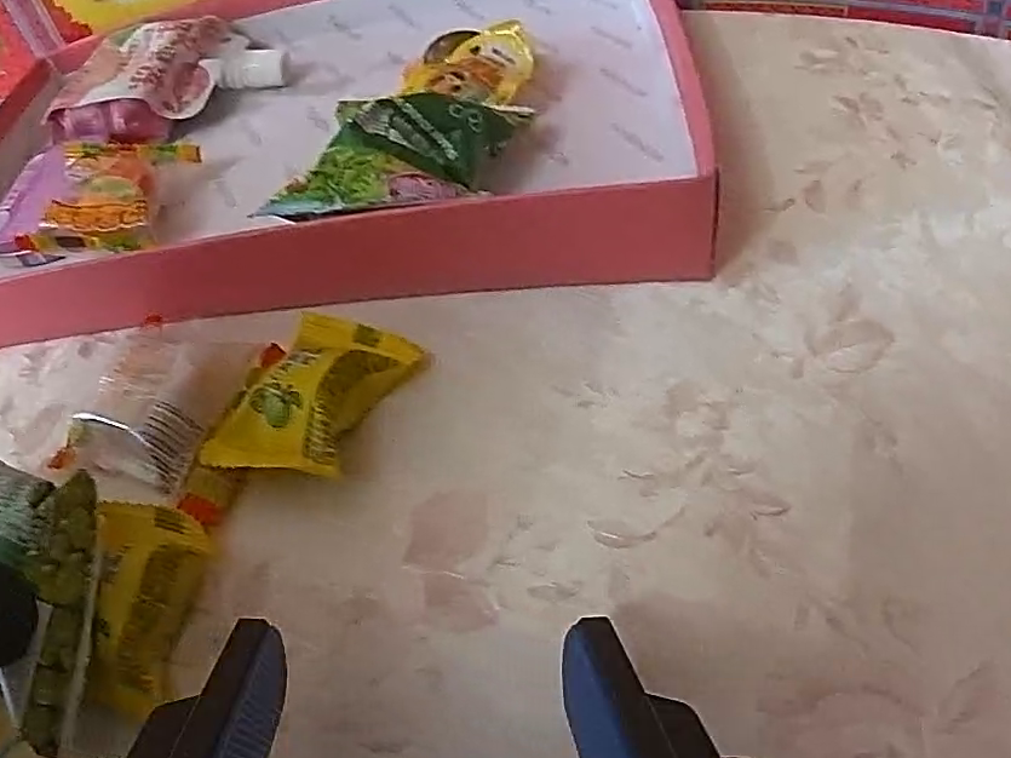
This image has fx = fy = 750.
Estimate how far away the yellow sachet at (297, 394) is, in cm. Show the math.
Physical size ≈ 2.3 cm
Edge pixels: (265, 369), (347, 433)
Size in the image = sqrt((347 - 265)^2 + (433 - 369)^2) = 104 px
Depth = focal length * physical size / size in the image = 750 * 2.3 / 104 = 16.6 cm
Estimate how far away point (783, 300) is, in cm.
16.1
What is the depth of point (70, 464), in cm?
17.7
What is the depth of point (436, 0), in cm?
26.8
